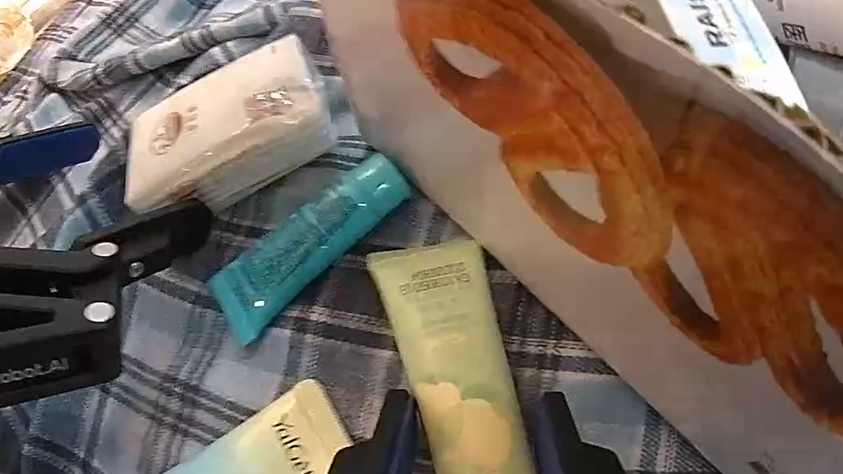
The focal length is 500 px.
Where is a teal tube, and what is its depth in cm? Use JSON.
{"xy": [309, 245], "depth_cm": 14.1}
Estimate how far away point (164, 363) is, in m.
0.136
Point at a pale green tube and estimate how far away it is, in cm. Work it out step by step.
Position in the image: (462, 407)
Edges: (433, 463), (527, 437)
Size in the image = √((527 − 433)² + (463 − 437)²) = 98 px
True size ≈ 2.3 cm
Depth = focal length × true size / size in the image = 500 × 2.3 / 98 = 11.7 cm
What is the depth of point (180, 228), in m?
0.138
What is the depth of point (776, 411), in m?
0.076
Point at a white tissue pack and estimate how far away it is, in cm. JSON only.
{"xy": [228, 141], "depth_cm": 14.2}
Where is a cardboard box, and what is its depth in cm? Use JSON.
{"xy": [675, 254], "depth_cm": 7.4}
